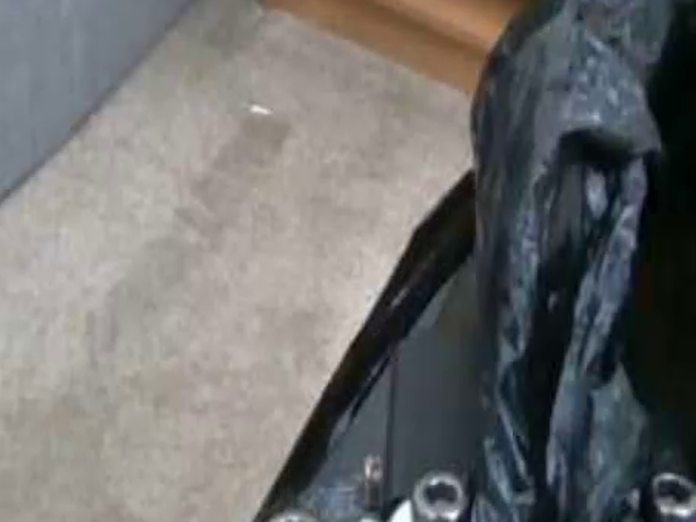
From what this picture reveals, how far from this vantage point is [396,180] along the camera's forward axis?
84.2 cm

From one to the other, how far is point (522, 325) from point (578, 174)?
19mm

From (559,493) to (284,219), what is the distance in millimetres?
686

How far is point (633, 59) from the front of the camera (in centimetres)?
10.8

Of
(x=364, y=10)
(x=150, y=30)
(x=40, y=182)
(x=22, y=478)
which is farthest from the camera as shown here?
(x=364, y=10)

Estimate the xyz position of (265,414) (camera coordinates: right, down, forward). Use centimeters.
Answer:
(-6.3, 9.2, 60.3)

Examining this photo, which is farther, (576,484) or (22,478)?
(22,478)

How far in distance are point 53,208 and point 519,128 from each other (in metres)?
0.67

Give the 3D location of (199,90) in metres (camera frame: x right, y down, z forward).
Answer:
(-0.164, -0.144, 0.887)

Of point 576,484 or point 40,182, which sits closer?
point 576,484

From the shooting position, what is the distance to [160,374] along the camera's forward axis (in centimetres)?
61.3

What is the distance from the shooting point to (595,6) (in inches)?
4.37

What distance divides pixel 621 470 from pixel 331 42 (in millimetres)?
958

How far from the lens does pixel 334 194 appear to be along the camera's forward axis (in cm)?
80.7

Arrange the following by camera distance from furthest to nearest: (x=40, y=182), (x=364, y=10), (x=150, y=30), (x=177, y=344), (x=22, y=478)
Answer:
(x=364, y=10), (x=150, y=30), (x=40, y=182), (x=177, y=344), (x=22, y=478)

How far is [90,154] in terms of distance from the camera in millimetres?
773

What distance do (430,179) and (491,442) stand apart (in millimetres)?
766

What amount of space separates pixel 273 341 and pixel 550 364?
0.57m

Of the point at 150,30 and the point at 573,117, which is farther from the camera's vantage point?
the point at 150,30

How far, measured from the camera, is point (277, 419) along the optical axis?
1.973 ft

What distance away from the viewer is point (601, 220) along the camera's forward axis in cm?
10.0

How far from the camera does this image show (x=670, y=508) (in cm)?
8.7

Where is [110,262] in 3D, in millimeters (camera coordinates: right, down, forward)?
(-205, 2, 686)
